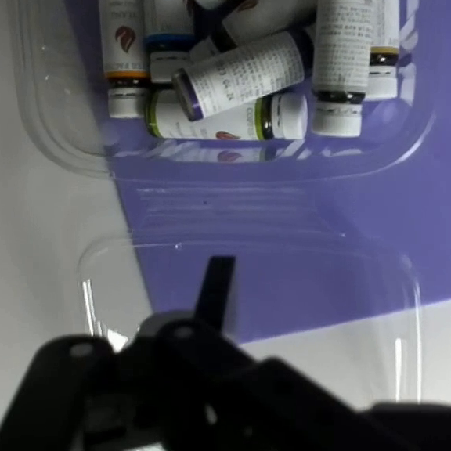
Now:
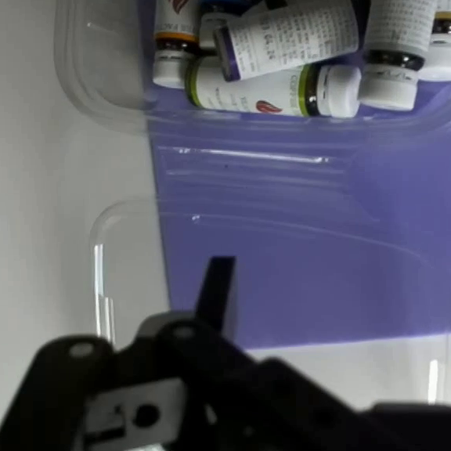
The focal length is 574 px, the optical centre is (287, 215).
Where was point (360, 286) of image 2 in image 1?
[327, 283]
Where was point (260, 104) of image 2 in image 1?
[219, 134]
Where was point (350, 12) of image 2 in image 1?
[295, 51]
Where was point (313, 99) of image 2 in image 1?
[268, 126]
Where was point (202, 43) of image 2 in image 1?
[154, 79]
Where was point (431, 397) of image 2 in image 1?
[396, 367]
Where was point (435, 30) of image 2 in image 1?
[370, 64]
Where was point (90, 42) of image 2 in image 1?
[32, 77]
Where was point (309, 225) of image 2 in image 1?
[275, 234]
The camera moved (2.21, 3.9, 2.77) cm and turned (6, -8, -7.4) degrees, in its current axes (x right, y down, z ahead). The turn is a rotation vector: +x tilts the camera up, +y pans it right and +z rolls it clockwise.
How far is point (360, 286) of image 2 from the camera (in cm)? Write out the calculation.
In image 1: (327, 283)
Lens distortion: small
Without the rotation = (327, 283) rotated by (-6, 8, 7.4) degrees = (397, 357)
Parallax in y = 357 − 286 = 71 px
Pixels from centre = 357 − 215 = 142 px
Depth = (focal length × move down − pixels from centre × move ahead) / parallax = (574 × 3.9 − 142 × 2.77) / 71 = (2238.6 − 393.34) / 71 = 1845.26 / 71 = 26.0 cm
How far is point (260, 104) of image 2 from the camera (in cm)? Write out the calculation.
In image 1: (219, 134)
Lens distortion: small
Without the rotation = (219, 134) rotated by (-6, 8, 7.4) degrees = (307, 192)
Parallax in y = 192 − 104 = 88 px
Pixels from centre = 192 − 215 = -23 px
Depth = (focal length × move down − pixels from centre × move ahead) / parallax = (574 × 3.9 − (-23) × 2.77) / 88 = (2238.6 − (-63.71)) / 88 = 2302.31 / 88 = 26.2 cm
